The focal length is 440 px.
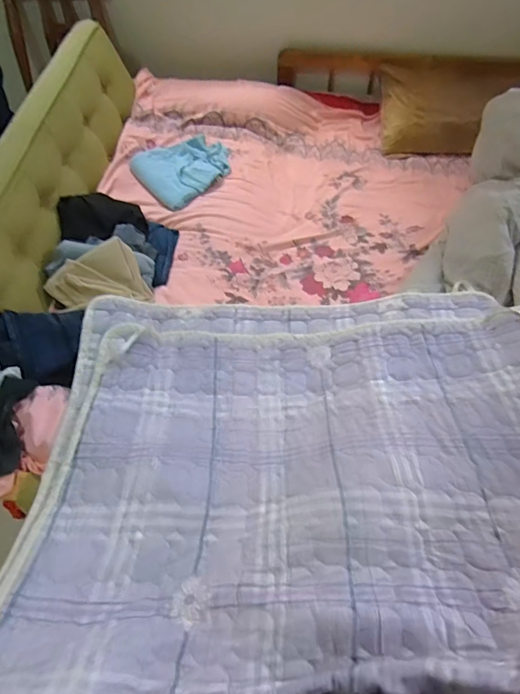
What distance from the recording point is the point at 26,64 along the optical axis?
170.6 cm

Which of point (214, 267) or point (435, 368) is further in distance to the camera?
point (214, 267)

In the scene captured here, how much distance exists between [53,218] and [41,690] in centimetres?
112.8

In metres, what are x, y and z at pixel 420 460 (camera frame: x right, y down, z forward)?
(0.329, 0.232, 0.894)

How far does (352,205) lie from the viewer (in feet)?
4.81

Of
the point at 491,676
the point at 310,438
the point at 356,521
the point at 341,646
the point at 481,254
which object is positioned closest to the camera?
the point at 491,676

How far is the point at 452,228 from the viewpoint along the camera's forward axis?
1.34 metres

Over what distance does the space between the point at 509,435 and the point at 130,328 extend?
90.6 centimetres

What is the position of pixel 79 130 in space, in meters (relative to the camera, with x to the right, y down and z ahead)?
(-0.571, -0.681, 1.377)

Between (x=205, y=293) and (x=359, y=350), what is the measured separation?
466 mm

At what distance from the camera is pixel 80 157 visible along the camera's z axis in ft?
4.56

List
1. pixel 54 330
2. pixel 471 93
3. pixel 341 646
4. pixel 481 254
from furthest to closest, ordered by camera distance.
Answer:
pixel 471 93
pixel 481 254
pixel 54 330
pixel 341 646

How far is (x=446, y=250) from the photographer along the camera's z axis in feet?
4.28

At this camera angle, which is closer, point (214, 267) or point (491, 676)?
point (491, 676)

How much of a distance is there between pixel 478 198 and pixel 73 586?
4.602ft

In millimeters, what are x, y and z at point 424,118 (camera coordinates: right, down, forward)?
(569, -794, 1513)

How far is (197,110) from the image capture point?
1.58 metres

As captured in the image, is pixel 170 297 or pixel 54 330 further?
pixel 170 297

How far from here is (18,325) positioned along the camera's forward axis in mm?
1043

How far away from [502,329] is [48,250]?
1228mm

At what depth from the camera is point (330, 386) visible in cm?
110.3

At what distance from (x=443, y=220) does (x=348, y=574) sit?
3.586 ft

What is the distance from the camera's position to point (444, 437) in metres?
0.92
